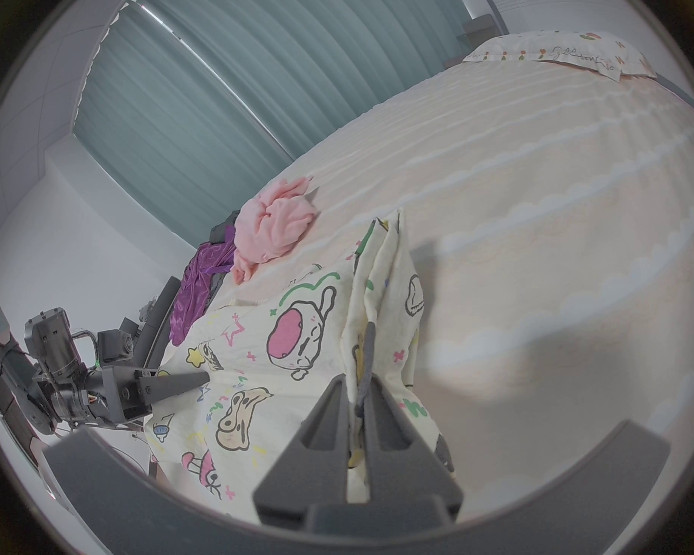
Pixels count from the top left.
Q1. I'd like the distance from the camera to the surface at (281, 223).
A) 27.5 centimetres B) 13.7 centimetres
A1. A

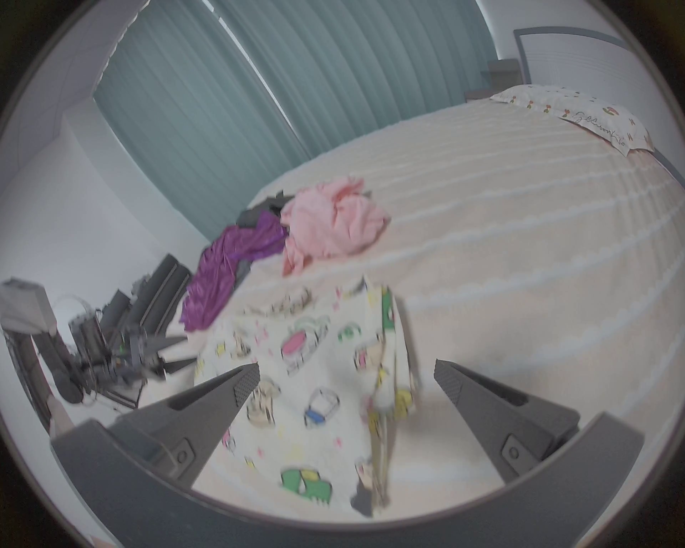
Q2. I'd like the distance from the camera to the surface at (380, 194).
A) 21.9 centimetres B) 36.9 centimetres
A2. B

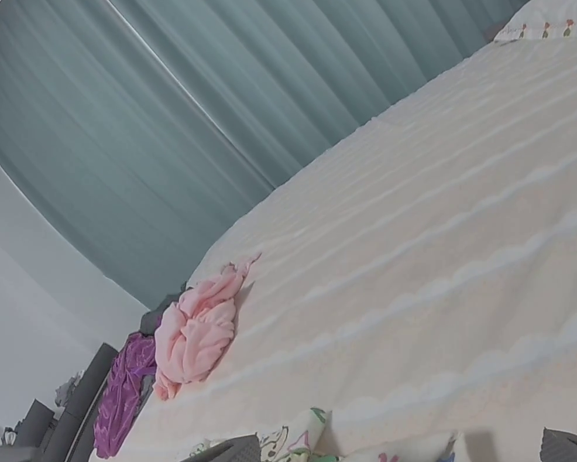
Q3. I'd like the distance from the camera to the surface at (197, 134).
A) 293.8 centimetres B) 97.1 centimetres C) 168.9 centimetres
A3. C

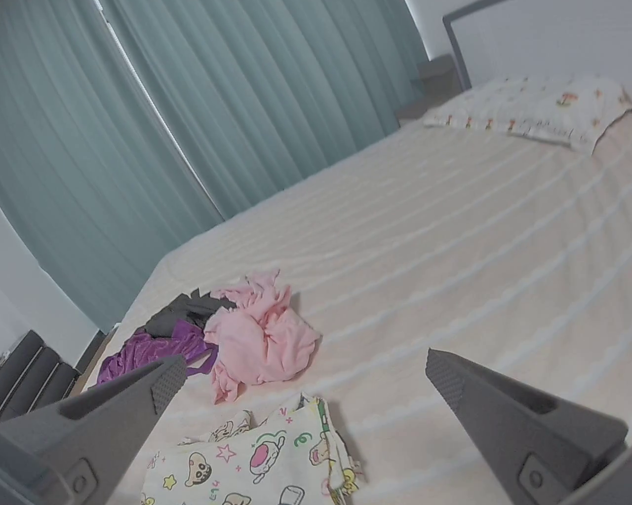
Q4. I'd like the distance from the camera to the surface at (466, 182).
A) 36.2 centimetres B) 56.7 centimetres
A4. B

